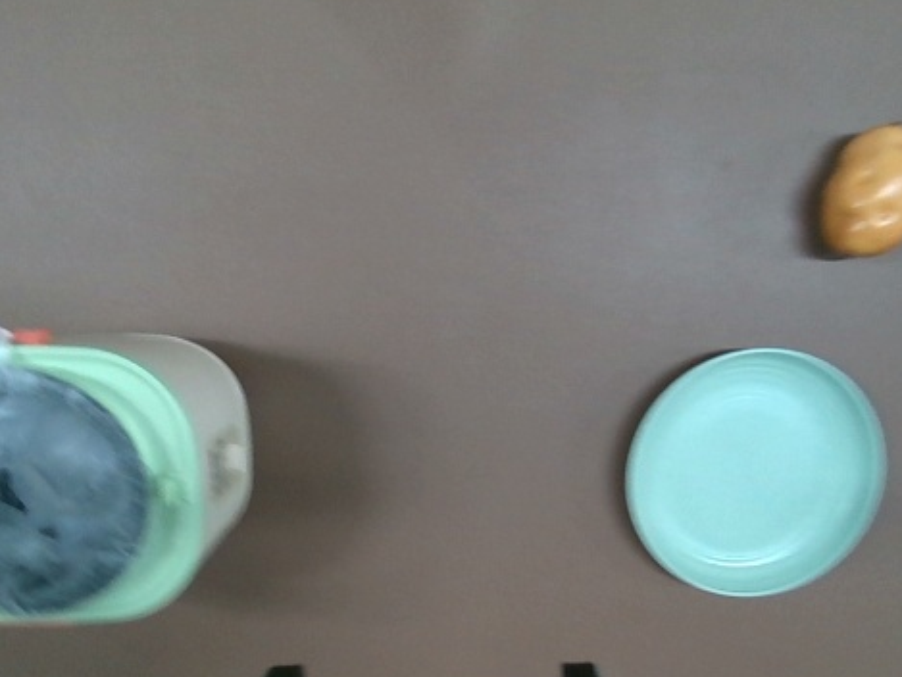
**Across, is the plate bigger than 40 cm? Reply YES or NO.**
NO

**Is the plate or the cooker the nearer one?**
cooker

